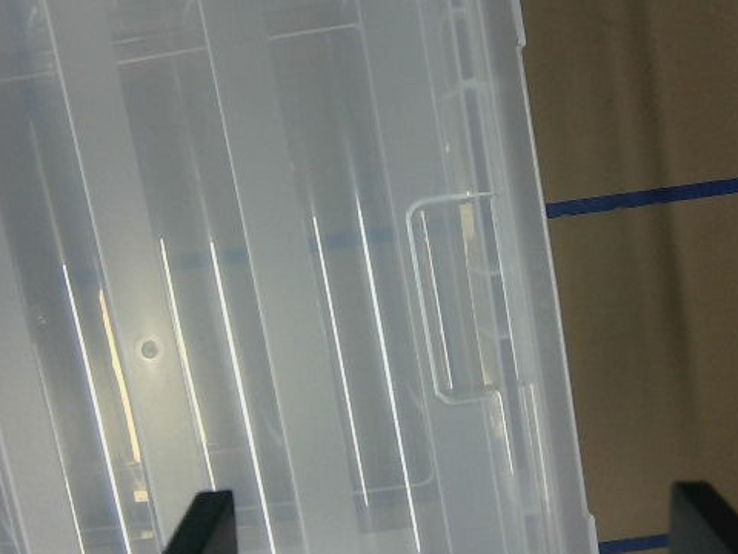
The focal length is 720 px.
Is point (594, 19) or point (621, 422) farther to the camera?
point (621, 422)

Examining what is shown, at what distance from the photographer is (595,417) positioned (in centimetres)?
48.3

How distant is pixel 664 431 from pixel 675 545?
1.218ft

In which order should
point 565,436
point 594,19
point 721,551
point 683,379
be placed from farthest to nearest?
point 683,379, point 594,19, point 565,436, point 721,551

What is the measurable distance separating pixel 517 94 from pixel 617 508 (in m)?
0.333

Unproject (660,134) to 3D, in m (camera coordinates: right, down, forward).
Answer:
(0.187, -0.091, 0.450)

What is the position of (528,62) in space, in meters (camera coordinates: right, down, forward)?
(0.101, -0.136, 0.445)

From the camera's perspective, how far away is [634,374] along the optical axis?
0.477 metres

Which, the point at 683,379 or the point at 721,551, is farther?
the point at 683,379

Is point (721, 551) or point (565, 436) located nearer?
point (721, 551)

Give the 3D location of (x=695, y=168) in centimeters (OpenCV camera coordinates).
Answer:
(21.1, -7.0, 45.3)

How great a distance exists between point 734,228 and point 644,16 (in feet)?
0.489

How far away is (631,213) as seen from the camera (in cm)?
45.9

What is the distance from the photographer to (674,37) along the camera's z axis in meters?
0.439

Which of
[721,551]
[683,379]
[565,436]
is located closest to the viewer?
[721,551]

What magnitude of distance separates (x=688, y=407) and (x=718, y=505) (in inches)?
15.05

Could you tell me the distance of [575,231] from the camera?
46.2 centimetres

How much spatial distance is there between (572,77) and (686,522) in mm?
361

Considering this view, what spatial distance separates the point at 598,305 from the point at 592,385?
55 mm

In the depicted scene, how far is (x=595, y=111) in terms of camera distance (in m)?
0.449

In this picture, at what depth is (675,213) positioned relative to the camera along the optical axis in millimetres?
458

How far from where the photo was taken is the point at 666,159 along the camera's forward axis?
17.81 inches

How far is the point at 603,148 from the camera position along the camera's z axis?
45.2 centimetres
